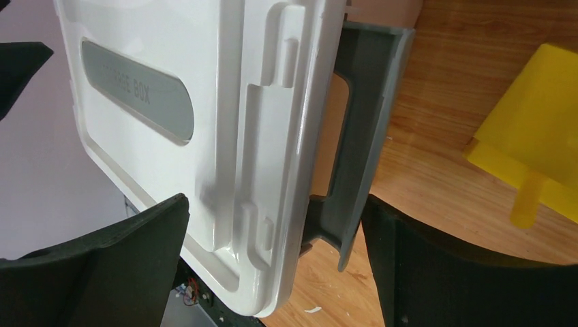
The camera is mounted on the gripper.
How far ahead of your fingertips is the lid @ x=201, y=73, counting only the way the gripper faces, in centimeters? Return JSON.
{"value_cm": 3.1}

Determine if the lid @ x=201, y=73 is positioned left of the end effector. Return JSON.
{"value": true}

